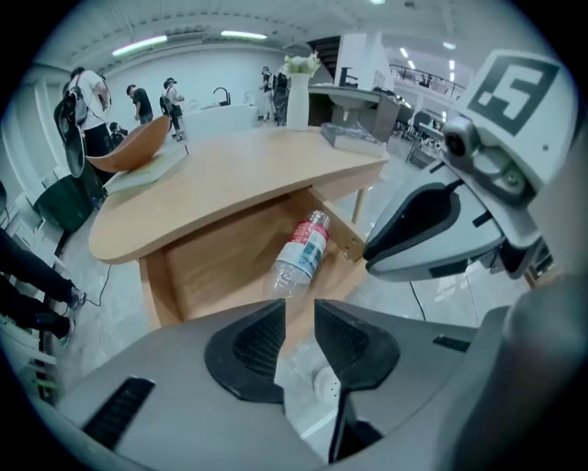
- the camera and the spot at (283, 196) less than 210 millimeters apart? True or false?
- False
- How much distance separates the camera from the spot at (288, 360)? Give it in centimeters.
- 38.2 centimeters
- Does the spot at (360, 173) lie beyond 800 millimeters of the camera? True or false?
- False
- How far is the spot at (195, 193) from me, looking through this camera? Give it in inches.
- 7.5 inches
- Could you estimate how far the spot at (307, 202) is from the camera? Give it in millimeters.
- 298 millimeters
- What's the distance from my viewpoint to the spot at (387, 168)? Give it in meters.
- 1.644 meters
